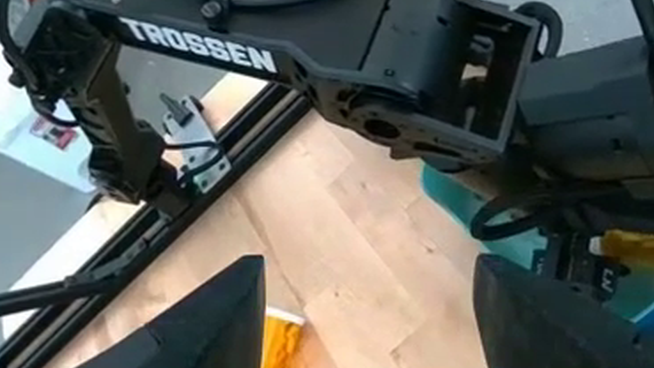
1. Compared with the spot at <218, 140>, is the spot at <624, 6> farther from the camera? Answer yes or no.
Yes.
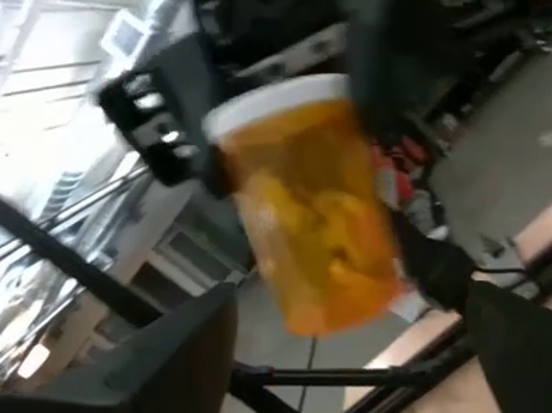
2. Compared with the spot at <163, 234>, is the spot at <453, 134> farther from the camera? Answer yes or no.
No.
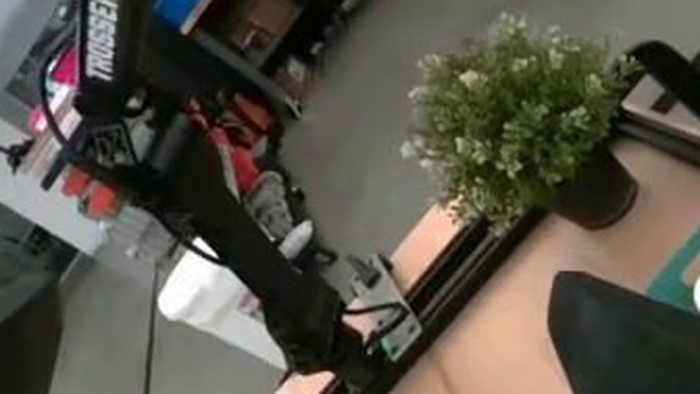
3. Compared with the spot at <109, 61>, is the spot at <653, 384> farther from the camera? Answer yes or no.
No.
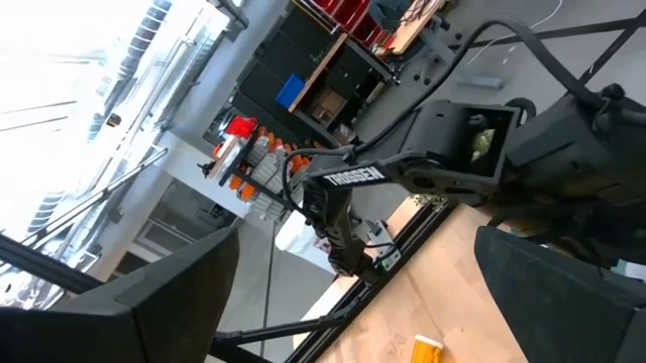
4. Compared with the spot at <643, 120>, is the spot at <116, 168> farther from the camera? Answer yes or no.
Yes.
